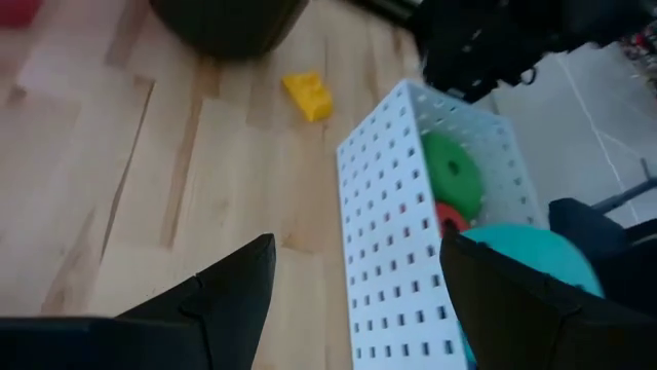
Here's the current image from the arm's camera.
| range to the white perforated tray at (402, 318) from gripper tips | 16 centimetres |
| fingertip-to-yellow block lateral offset | 3 centimetres left |
| the yellow block distance along gripper axis | 29 centimetres |
